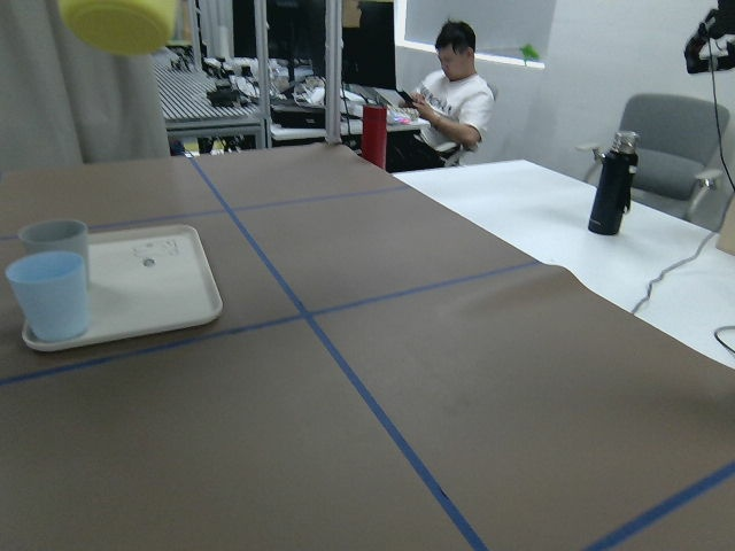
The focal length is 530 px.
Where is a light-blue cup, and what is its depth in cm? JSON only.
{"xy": [47, 280], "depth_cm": 56.5}
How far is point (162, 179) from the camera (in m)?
1.144
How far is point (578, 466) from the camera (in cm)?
47.3
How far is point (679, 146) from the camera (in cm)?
242.3
